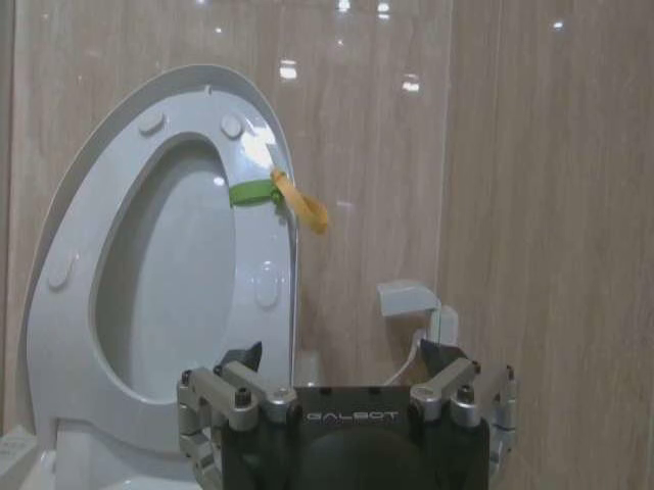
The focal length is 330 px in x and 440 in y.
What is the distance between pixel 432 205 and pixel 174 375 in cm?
63.0

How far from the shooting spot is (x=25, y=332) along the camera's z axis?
452 millimetres

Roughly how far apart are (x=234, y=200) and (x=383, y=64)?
0.520 m

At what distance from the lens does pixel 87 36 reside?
2.645 feet

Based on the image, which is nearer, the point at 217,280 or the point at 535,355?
the point at 535,355

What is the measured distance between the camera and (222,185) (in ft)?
1.755

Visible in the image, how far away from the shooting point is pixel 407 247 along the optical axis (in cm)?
82.5

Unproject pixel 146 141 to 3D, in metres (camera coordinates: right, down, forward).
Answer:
(-0.304, -0.134, 0.540)

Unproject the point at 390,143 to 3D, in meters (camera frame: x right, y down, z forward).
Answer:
(0.151, -0.199, 0.823)

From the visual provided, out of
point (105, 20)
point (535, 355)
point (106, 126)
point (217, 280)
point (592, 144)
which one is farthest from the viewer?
point (105, 20)

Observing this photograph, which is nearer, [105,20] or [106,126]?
[106,126]

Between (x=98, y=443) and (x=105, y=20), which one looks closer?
(x=98, y=443)

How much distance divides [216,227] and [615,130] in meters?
0.506

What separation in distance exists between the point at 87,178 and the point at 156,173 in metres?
0.113

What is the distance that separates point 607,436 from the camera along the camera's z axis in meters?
0.298

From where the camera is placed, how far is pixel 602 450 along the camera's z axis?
0.303 meters

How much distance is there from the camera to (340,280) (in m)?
0.831

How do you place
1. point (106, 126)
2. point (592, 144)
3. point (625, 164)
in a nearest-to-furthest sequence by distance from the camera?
point (625, 164) < point (592, 144) < point (106, 126)

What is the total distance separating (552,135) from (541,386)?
0.235 metres

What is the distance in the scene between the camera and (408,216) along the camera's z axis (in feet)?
2.704

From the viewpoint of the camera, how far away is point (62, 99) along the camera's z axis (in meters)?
0.800

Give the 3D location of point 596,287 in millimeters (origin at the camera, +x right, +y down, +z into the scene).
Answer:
(264, 28, 324)

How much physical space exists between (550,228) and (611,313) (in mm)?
118
